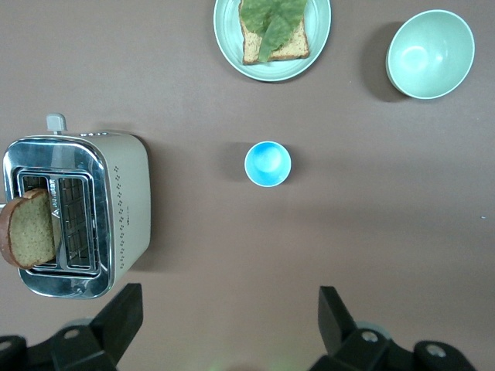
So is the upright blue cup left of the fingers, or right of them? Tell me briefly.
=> For the upright blue cup, it's right.
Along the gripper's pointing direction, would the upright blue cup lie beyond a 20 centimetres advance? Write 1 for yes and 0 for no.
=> 1
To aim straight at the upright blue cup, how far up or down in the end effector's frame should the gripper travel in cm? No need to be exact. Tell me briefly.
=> That's 7 centimetres up, gripper frame.
